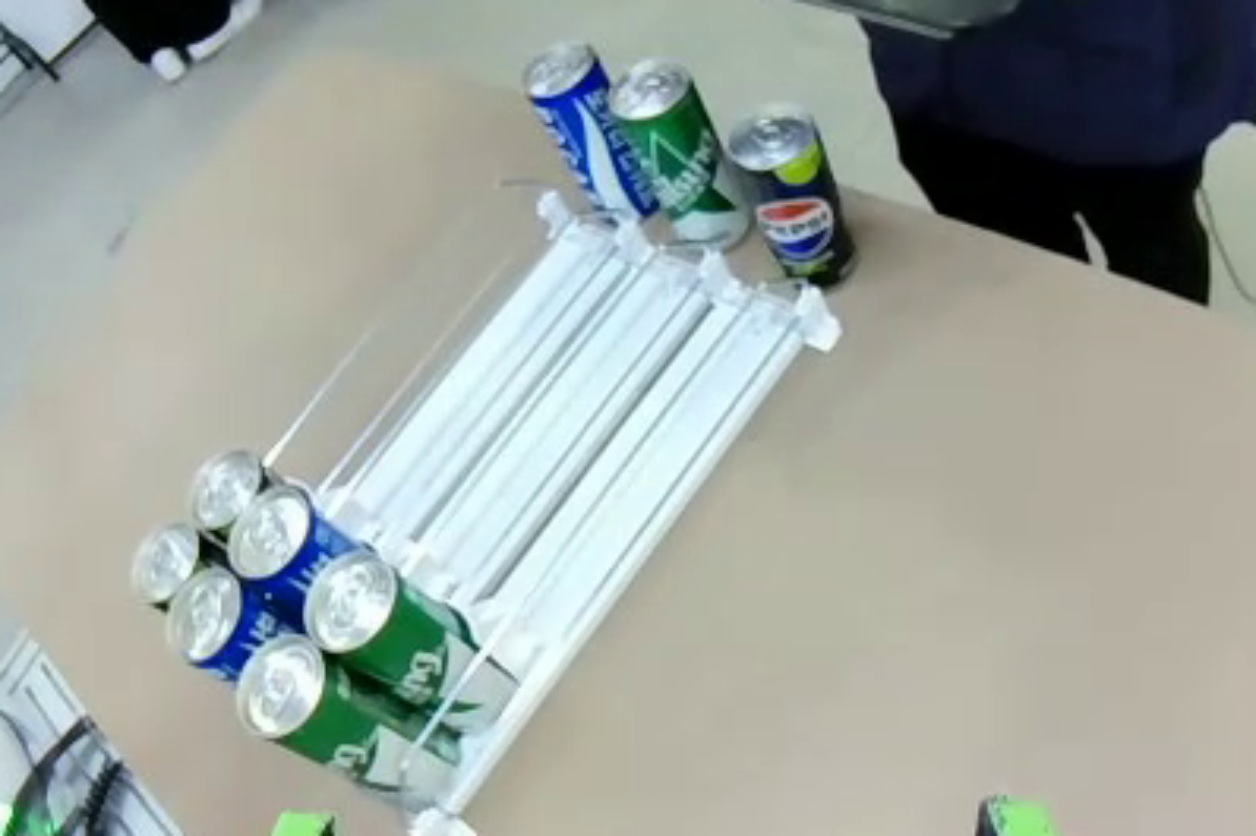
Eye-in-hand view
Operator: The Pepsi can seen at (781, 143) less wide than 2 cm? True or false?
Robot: False
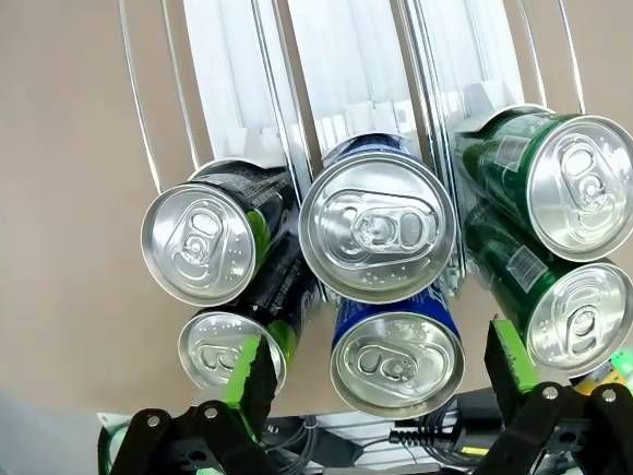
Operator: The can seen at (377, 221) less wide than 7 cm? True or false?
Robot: True
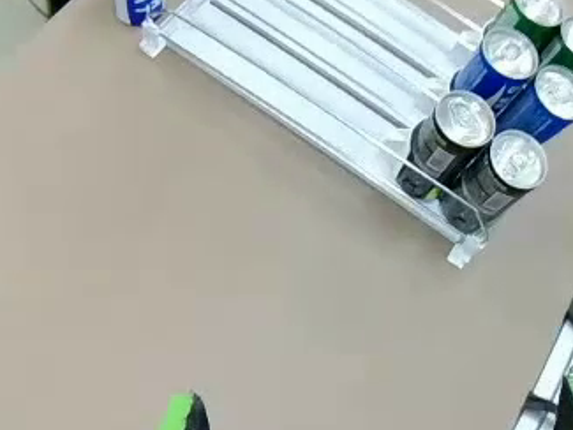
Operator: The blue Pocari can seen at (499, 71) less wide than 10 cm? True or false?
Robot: True
